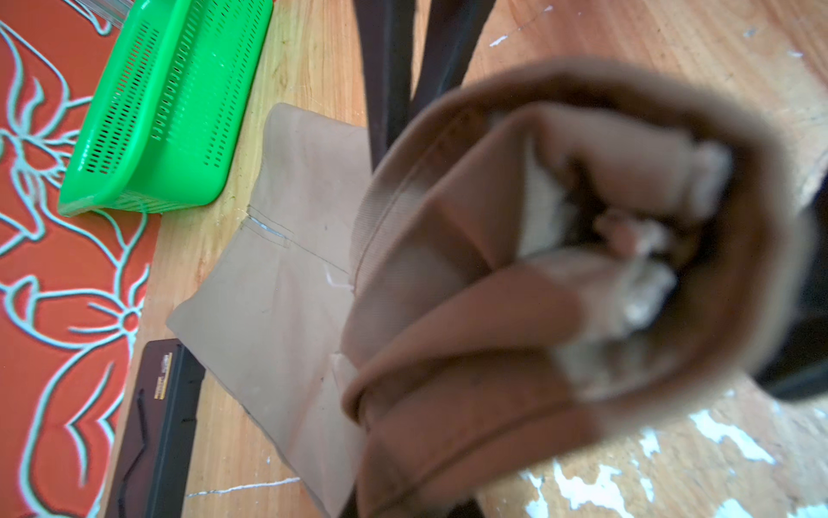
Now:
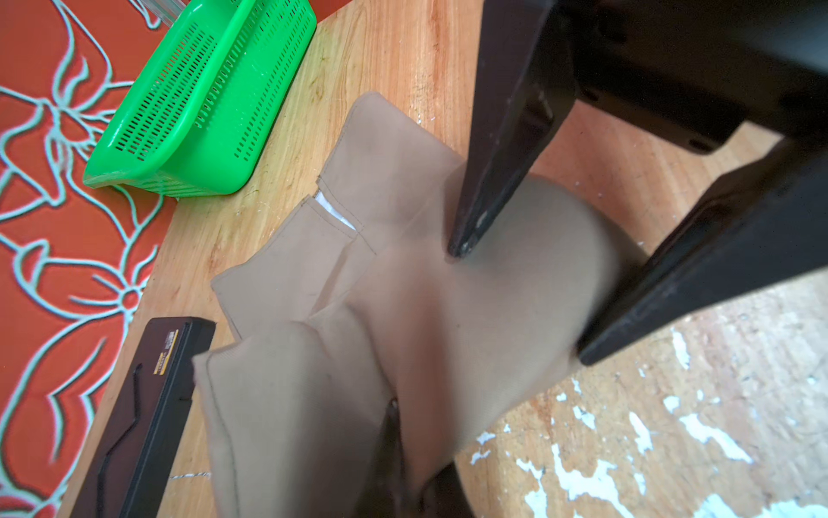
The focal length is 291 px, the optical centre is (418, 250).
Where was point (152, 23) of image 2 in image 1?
[102, 29]
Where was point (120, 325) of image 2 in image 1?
[125, 347]
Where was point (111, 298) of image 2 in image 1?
[112, 323]
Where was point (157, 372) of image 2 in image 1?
[157, 396]
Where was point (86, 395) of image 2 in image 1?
[103, 419]
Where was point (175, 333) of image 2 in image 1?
[169, 356]
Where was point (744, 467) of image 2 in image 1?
[765, 468]
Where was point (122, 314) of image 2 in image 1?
[125, 336]
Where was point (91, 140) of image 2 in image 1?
[60, 166]
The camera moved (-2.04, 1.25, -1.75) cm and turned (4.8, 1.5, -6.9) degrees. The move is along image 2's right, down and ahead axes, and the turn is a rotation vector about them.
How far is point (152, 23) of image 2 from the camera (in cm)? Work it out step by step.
Same point in image 1: (102, 29)
Lens distortion: small, but non-square pixels can throw off triangulation
Estimated depth: about 49.9 cm
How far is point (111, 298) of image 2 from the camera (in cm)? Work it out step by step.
Same point in image 1: (112, 323)
Lens distortion: small
With the camera's turn undone = (112, 323) rotated by (-4.8, -1.5, 6.9) degrees = (81, 312)
Disparity in x = 81 - 111 = -30 px
Pixels from centre = 81 - 418 = -337 px
Depth = (focal length * move right - pixels from centre * move ahead) / disparity = (291 * (-2.04) - (-337) * (-1.75)) / (-30) = (-593.64 - 589.75) / (-30) = -1183.39 / (-30) = 39.4 cm
